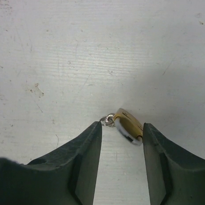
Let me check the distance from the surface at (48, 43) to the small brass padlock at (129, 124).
My estimate is 121 millimeters.
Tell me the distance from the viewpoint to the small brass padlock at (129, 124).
The depth is 193 millimeters.
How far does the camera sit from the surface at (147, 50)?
Roughly 194 millimeters.
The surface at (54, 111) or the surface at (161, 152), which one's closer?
The nearer one is the surface at (161, 152).
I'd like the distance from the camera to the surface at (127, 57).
Maybe 198 millimeters.
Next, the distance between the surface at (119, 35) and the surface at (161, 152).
It's about 145 millimeters.
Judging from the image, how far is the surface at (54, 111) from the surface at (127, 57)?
Just about 99 millimeters.
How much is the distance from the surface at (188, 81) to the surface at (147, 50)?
Best guess: 53 millimeters.
